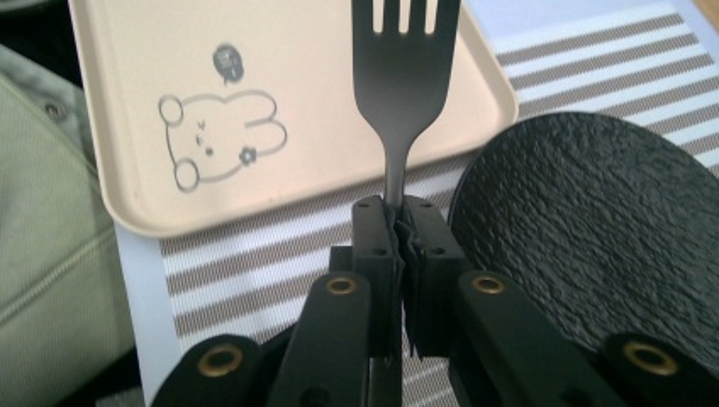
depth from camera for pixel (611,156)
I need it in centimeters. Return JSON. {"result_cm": 24.8}
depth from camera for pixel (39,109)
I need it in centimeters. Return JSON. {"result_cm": 25.4}
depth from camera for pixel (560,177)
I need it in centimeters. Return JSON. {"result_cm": 24.2}
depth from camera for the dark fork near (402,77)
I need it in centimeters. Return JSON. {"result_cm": 10.4}
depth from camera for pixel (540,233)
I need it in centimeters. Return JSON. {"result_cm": 23.0}
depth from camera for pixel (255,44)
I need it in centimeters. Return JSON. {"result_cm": 25.9}
